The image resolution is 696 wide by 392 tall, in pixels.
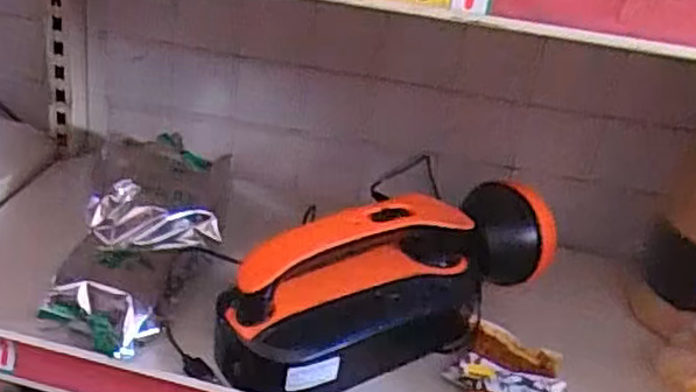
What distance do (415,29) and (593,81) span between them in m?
0.155

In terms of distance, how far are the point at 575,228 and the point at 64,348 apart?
1.535 feet

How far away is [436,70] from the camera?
679 millimetres

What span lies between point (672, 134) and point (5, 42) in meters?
0.633

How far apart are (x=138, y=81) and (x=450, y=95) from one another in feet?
1.070

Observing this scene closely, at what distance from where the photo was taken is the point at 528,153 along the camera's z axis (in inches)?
28.64

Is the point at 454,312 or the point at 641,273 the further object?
the point at 641,273

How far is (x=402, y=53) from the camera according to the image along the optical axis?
664 millimetres

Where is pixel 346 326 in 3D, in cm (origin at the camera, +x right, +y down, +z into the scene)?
(-0.1, 8.5, 50.8)

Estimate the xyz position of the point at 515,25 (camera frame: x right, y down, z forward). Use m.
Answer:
(0.074, -0.076, 0.346)

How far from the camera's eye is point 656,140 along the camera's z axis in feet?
2.220

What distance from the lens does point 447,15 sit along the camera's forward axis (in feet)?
1.167

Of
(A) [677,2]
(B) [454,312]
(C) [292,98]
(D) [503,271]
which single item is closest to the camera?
(A) [677,2]

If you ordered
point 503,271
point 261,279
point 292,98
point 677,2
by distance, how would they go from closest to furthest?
point 677,2 < point 261,279 < point 503,271 < point 292,98

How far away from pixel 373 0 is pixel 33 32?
48.4cm

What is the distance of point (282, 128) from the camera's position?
0.774 metres

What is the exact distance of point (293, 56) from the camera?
27.23 inches

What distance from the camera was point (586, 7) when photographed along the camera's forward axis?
345 mm

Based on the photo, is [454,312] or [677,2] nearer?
[677,2]

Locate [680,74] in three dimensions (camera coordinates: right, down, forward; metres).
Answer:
(0.261, -0.096, 0.630)

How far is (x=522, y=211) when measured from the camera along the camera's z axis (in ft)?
2.047

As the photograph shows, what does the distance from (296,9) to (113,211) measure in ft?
0.727

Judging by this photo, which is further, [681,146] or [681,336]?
[681,146]
